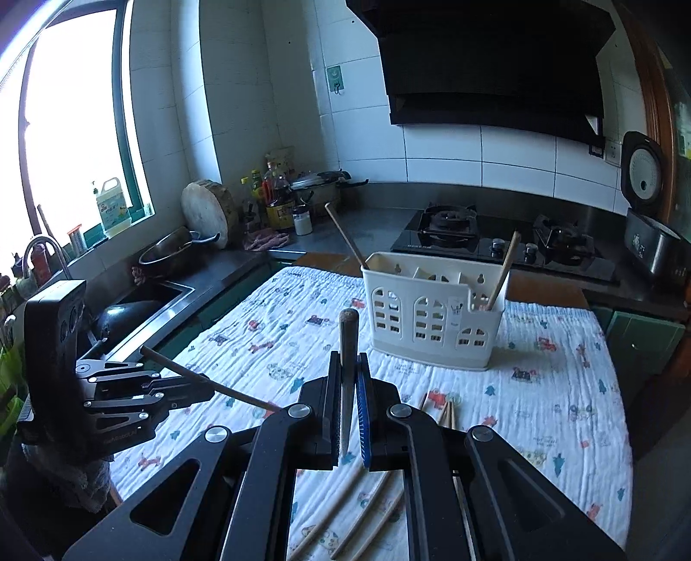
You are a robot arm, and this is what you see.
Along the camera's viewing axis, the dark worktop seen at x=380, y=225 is 963 mm out.
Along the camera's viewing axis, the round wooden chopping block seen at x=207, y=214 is 888 mm out.
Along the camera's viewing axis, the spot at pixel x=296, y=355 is 429 mm out.
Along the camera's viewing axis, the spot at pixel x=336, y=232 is 946 mm out.
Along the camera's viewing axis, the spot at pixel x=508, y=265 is 223 mm out.
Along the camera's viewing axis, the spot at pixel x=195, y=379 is 190 mm out.
